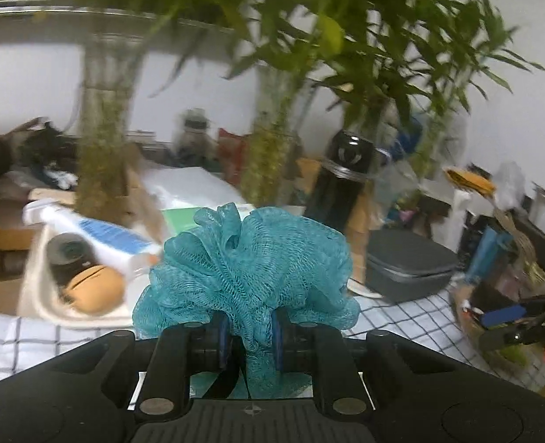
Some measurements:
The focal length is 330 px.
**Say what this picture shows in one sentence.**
A black gripper is at a teal mesh pouf in front of a cluttered surface with leafy plants in glass vases.

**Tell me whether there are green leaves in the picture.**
Yes, there are.

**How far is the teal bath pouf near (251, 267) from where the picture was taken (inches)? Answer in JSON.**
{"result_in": 4.8}

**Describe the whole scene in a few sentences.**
A black gripper in the foreground is positioned at a teal mesh bath pouf above a surface with a checked cloth. Behind it are a light-coloured tray holding assorted items, a dark grey object and several glass vases with leafy green stems. The background is cluttered and blurry against a pale wall.

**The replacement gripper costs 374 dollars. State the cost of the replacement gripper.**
374 dollars

